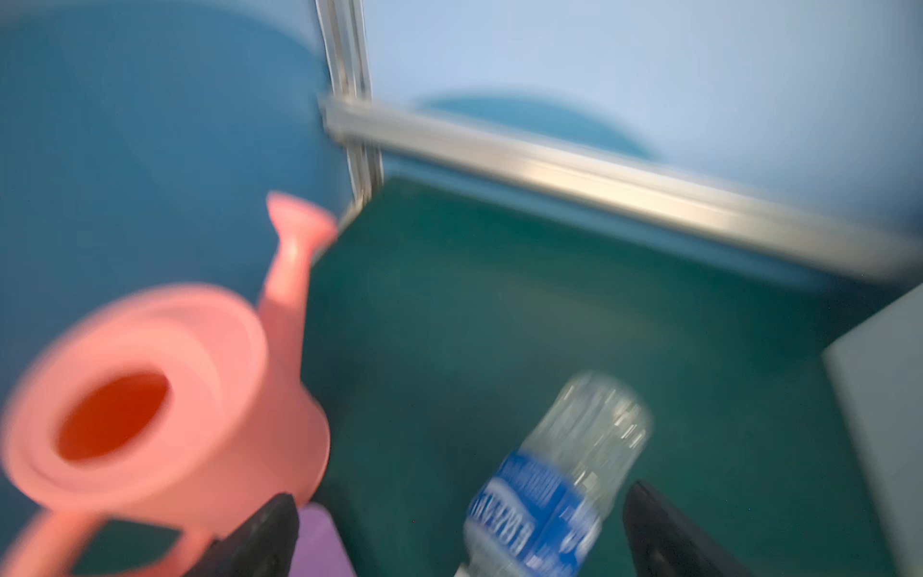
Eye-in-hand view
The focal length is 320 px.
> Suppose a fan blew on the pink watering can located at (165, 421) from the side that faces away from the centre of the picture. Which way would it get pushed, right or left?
Right.
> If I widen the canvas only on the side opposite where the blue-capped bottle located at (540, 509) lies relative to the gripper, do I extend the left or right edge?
Left.
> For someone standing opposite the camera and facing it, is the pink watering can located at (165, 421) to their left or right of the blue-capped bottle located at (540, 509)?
Right.
